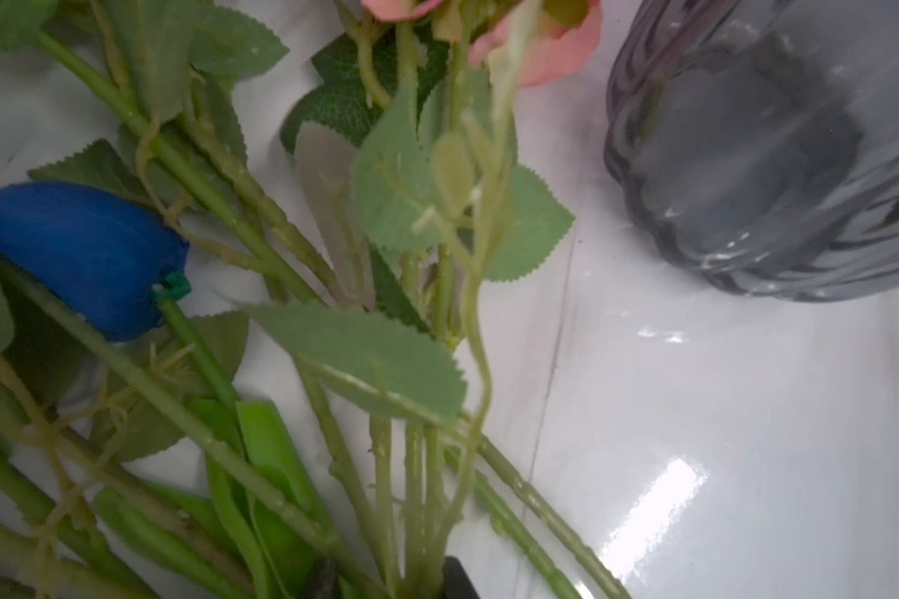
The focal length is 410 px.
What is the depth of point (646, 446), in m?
0.119
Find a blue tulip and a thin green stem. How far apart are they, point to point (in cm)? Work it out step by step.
Blue tulip: at (86, 256), depth ≈ 9.0 cm
Thin green stem: at (417, 564), depth ≈ 8.8 cm
Difference in the image plane ≈ 9.7 cm
Depth difference = 9.0 - 8.8 = 0.2 cm
Distance = sqrt(difference in the image plane^2 + depth difference^2) = sqrt(9.7^2 + 0.2^2) = 9.7 cm
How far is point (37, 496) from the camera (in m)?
0.102
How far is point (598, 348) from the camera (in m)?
0.123
